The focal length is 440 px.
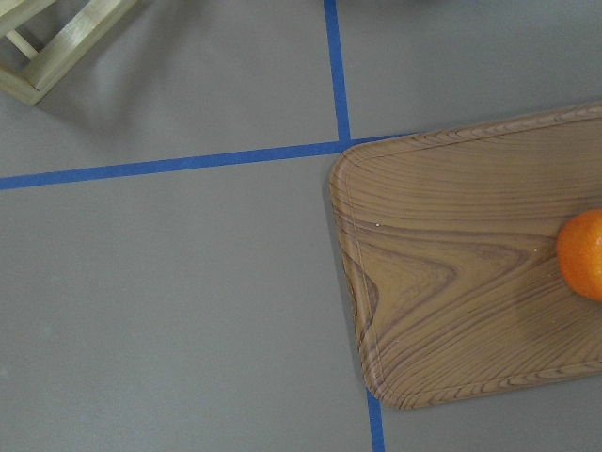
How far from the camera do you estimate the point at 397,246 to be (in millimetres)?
351

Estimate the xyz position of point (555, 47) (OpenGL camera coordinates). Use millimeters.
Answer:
(213, 152, -365)

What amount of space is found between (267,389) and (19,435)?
0.21 meters

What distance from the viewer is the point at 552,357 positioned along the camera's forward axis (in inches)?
13.78

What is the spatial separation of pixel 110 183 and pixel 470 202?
0.970 feet

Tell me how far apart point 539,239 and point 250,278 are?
0.24 metres

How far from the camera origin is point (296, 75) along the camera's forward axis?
366mm

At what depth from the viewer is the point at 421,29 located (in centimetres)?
36.7

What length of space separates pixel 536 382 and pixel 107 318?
35.2 cm

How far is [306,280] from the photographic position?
0.36 meters

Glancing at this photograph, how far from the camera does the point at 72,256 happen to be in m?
0.36

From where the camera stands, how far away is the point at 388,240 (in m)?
0.35

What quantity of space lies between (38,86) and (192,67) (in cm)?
12.3

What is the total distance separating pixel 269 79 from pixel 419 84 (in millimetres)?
125

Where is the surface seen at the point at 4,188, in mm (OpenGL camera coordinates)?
(-247, 33, -362)

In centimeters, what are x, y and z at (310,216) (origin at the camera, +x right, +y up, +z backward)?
(0.8, 1.0, -36.3)

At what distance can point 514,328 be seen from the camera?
13.79 inches

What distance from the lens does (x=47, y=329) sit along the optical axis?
36.0 cm
